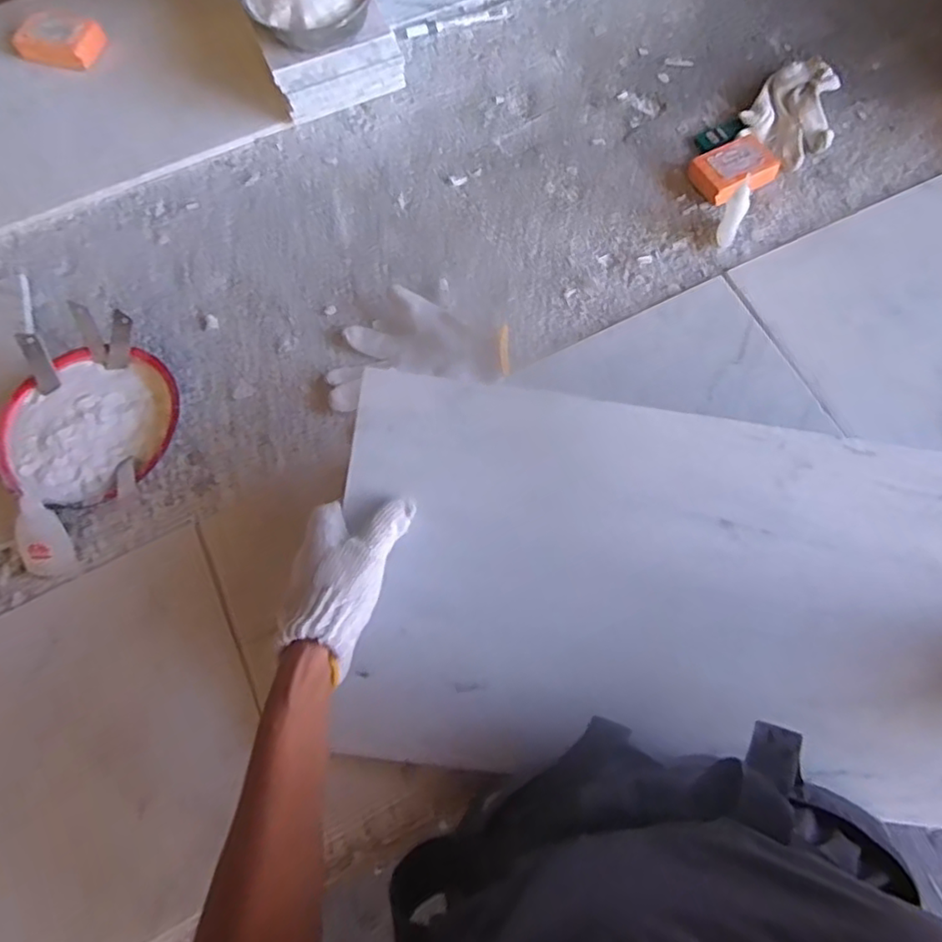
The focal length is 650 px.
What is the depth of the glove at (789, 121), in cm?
83.9
